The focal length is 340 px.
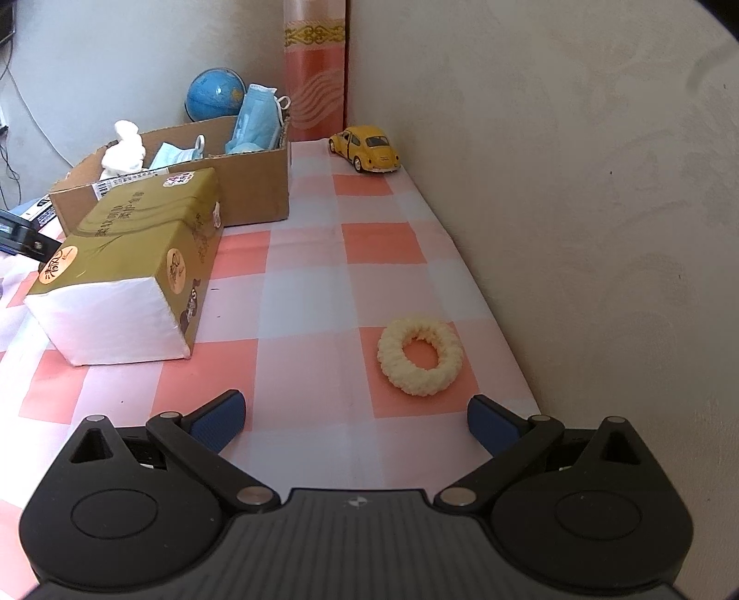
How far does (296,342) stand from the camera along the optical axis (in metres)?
0.180

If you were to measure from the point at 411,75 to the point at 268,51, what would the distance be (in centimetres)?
94.6

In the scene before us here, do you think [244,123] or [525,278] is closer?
[525,278]

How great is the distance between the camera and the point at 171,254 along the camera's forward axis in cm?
14.8

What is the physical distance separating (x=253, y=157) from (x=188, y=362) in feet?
0.502

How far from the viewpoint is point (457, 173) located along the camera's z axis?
0.242 metres

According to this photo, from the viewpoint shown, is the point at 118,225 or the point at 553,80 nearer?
the point at 553,80

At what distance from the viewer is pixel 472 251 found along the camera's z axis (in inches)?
9.24

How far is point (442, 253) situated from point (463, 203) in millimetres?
43

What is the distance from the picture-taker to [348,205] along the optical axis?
0.291 meters

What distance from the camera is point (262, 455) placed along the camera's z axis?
134mm

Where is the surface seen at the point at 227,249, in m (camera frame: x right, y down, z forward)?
(-0.100, -0.051, 0.242)

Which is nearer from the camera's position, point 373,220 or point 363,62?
point 373,220

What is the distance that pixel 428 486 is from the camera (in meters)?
0.126

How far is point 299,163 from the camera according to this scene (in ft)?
1.212

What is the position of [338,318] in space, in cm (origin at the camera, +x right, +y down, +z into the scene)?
(-1.2, 0.1, 19.3)

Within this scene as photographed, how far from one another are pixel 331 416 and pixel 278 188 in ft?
0.597
